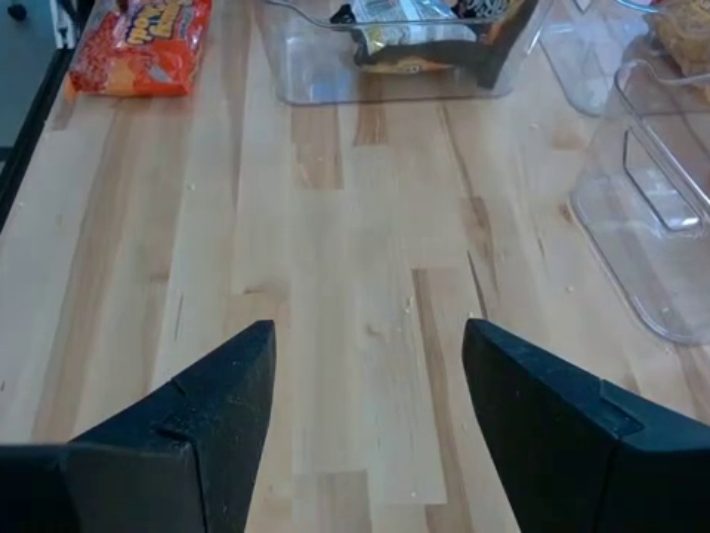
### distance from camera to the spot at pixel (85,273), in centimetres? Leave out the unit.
35.2

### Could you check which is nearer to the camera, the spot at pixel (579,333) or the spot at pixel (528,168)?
spot at pixel (579,333)

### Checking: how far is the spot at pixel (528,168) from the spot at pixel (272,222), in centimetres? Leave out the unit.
22.1

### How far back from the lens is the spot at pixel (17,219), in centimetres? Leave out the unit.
37.8

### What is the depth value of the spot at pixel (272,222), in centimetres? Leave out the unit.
38.0

